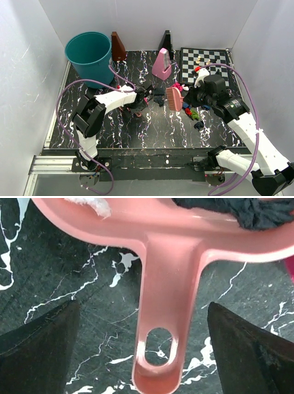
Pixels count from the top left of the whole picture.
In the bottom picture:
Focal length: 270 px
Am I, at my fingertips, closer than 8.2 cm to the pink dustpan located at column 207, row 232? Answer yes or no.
Yes
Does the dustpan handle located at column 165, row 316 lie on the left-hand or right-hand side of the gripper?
Right, judging by the image.
